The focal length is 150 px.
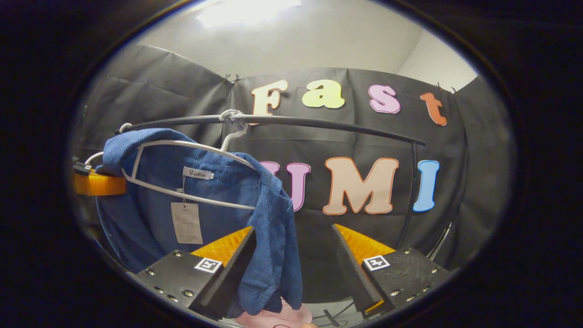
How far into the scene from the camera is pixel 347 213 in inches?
24.49

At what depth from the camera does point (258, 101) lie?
88.3cm

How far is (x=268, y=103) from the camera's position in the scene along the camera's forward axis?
0.854 meters

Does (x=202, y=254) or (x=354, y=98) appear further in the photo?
(x=354, y=98)

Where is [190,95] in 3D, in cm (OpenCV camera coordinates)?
(-65.9, -52.3, 64.2)

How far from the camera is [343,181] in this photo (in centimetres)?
62.4

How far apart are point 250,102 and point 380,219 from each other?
3.742 feet

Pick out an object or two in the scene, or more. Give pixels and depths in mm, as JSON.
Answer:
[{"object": "paper tag", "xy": [186, 223], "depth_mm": 177}, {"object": "small white neck label", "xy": [198, 173], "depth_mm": 201}]

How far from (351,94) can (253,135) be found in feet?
2.148

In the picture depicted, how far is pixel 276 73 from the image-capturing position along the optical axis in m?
0.911

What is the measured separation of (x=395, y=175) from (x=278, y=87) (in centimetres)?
94.6

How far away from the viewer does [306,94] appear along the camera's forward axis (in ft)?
2.585

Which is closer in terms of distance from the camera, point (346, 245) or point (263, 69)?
point (346, 245)

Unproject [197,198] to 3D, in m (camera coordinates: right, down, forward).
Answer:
(-0.154, 0.056, 0.193)

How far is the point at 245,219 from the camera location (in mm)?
260

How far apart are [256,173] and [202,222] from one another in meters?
0.154

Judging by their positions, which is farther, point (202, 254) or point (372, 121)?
point (372, 121)

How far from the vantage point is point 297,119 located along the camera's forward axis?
0.872ft
